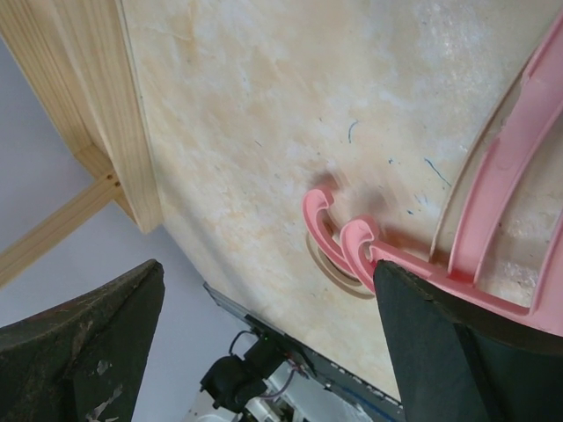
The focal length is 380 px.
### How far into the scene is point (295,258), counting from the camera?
400 mm

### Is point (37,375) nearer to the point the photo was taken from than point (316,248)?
yep

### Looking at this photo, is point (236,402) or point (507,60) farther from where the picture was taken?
point (236,402)

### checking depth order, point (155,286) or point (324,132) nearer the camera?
point (155,286)

